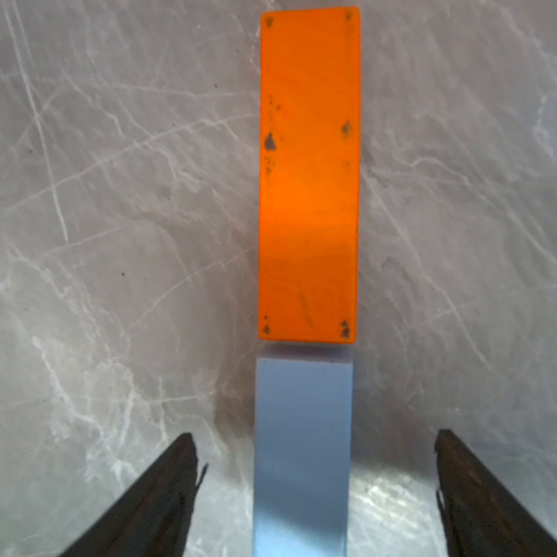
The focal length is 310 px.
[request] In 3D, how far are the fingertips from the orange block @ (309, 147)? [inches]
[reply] 3.3 in.
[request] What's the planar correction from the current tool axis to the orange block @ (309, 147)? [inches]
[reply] 0.1 in to the left, 3.1 in up.
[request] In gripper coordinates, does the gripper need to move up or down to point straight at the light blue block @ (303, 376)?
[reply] Up.
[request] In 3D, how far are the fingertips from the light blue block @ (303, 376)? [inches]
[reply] 0.9 in.
